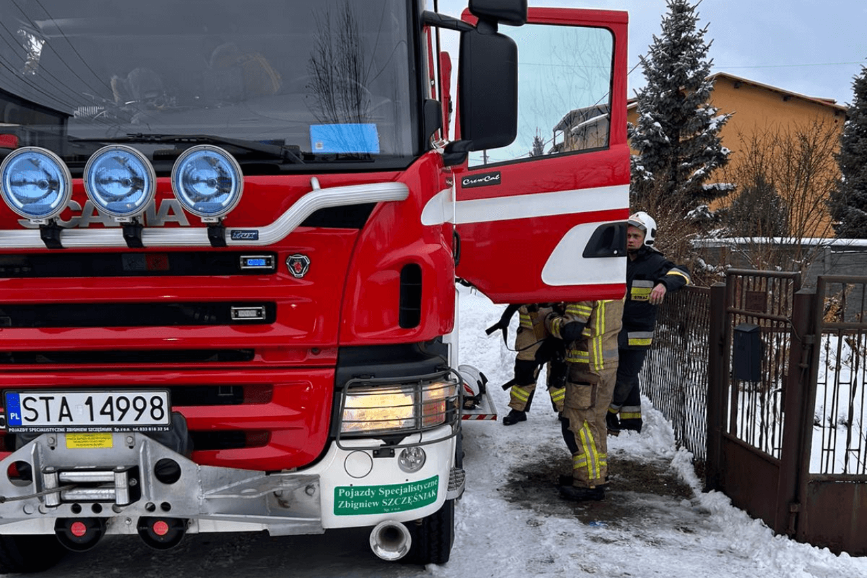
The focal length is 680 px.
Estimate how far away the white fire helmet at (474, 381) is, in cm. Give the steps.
Edges: (472, 365), (472, 397)
Physical size ≈ 25.1 cm
Size in pixels = 397 - 365 = 32 px
Distance = focal length * physical size / size in pixels = 680 * 25.1 / 32 = 533.4 cm
